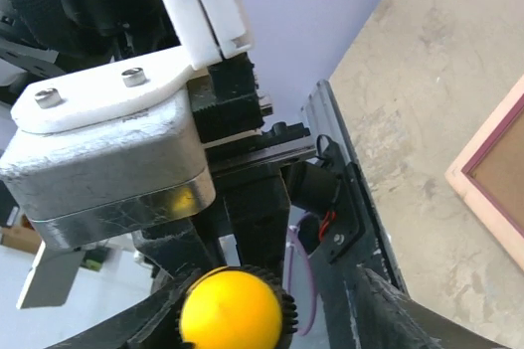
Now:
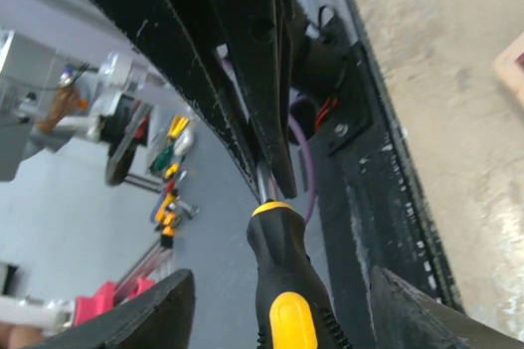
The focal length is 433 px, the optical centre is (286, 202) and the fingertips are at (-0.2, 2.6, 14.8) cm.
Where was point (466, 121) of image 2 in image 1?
[435, 224]
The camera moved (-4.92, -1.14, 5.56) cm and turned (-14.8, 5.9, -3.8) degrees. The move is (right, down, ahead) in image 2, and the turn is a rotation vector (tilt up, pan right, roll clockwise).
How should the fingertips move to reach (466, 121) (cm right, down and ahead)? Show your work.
Same point in image 1: (435, 224)
Lens distortion: small
With the camera's turn undone = (435, 224) rotated by (14.8, -5.9, 3.8) degrees = (391, 120)
Parallax in x = 391 - 466 = -75 px
Pixels from centre = 391 - 286 = 105 px
Depth = (focal length * move right - pixels from centre * move ahead) / parallax = (433 * (-4.92) - 105 * 5.56) / (-75) = (-2130.36 - 583.8) / (-75) = -2714.16 / (-75) = 36.2 cm
Right of the camera = (x - centre x) * depth / focal length = (466 - 286) * 36.2 / 433 = 15.0 cm
Down from the camera = (y - centre y) * depth / focal length = (121 - 202) * 36.2 / 433 = -6.8 cm
Offset = (right, down, depth) - fingertips = (15.0, -6.8, 36.2) - (-0.2, 2.6, 14.8) = (15.2, -9.4, 21.4) cm
Would the fingertips close on that exact spot? no
